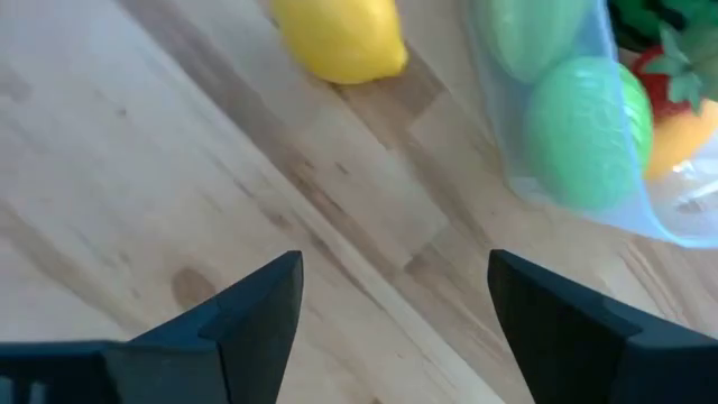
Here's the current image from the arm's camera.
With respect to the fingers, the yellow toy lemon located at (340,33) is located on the left.
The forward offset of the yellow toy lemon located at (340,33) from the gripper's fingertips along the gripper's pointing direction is 5.7 centimetres.
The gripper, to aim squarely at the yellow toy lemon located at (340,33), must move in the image up.
